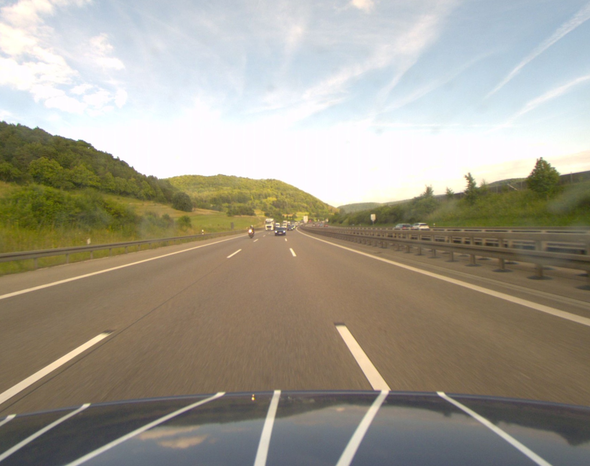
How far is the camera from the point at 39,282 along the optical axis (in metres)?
9.86

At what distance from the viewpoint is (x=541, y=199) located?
46.3 meters

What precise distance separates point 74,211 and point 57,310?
73.9ft

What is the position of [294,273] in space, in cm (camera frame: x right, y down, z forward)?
(-7, 142, 1123)

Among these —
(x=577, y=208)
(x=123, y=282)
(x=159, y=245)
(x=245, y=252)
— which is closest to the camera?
(x=123, y=282)

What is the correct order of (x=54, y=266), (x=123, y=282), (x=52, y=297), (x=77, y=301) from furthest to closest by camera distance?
(x=54, y=266), (x=123, y=282), (x=52, y=297), (x=77, y=301)

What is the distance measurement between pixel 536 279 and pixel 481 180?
59676mm

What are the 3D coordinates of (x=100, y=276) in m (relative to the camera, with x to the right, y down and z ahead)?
(-7.06, 1.55, 11.09)

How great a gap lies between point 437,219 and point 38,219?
6427 centimetres

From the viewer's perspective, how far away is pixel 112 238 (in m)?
27.1

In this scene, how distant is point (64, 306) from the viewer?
6.69 m

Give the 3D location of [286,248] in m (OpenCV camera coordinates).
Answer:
(-0.72, 1.14, 22.68)

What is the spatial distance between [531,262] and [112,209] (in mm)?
34261

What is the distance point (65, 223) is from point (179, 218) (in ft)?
107

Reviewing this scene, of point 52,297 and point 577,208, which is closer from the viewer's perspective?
point 52,297

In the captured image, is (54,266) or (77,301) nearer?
(77,301)

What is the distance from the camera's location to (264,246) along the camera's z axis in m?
25.3

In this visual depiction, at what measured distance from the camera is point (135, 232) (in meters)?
31.7

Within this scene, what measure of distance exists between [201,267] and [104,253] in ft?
39.5

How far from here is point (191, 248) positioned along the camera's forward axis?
987 inches

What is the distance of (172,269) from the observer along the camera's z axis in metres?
12.8

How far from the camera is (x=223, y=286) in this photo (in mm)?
9009

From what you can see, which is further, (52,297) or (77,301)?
(52,297)
